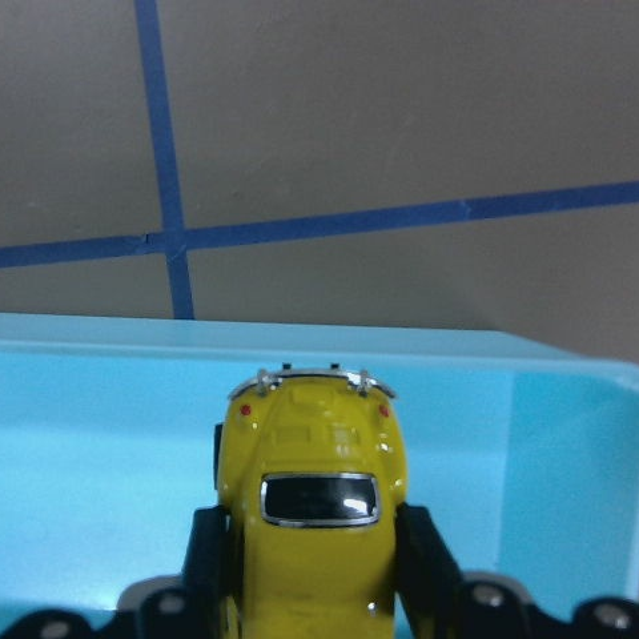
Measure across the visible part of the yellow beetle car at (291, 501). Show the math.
Real size ≈ 4.5 cm
Opposite edges: (218, 501), (402, 501)
Apparent size = 402 − 218 = 184 px
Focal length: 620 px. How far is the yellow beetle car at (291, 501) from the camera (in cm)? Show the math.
Distance = focal length × real size ÷ apparent size = 620 × 4.5 ÷ 184 = 15.2 cm
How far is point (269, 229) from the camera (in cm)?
28.9
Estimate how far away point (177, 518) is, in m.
0.307
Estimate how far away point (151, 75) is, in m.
0.281
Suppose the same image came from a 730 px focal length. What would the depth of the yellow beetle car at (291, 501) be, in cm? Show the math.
Distance = focal length × real size ÷ apparent size = 730 × 4.5 ÷ 184 = 17.9 cm
